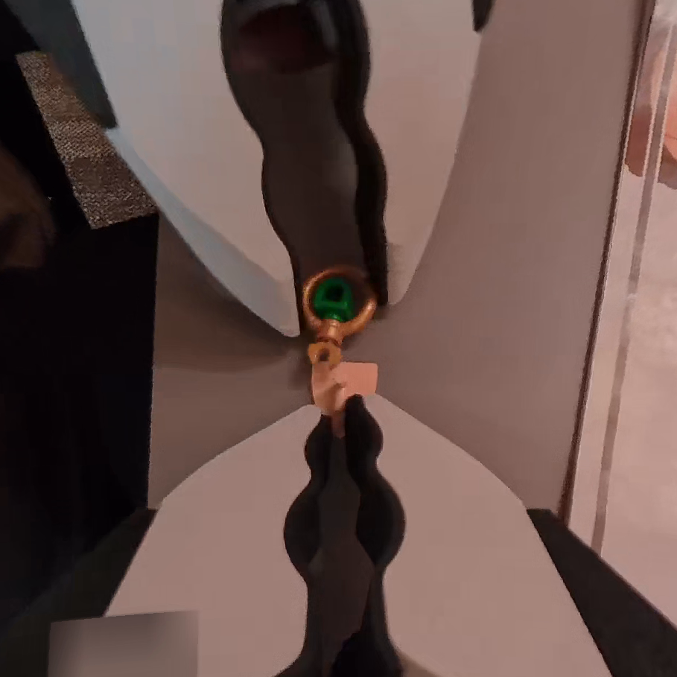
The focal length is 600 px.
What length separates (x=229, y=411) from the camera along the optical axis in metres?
0.150

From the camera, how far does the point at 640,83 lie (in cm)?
17.1

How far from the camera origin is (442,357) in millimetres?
150

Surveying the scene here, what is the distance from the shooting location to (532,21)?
0.597 ft

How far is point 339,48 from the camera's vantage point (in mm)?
134

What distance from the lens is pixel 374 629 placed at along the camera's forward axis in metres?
0.069

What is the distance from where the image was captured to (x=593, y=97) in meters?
0.172

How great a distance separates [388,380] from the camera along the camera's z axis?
0.149 meters
